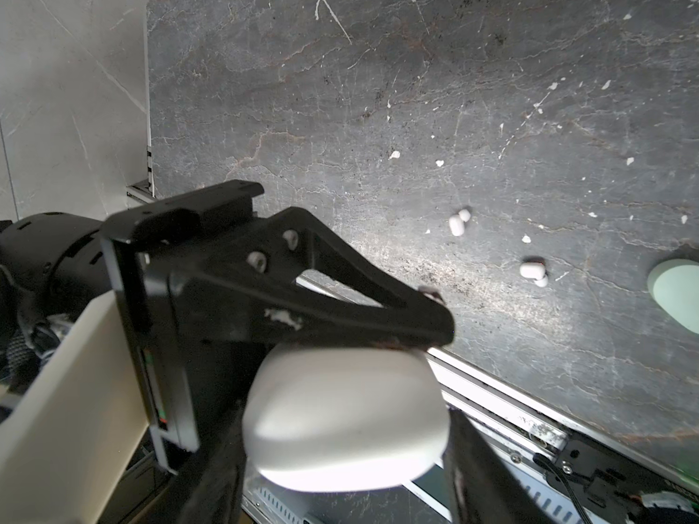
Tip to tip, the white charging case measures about 5.8 centimetres.
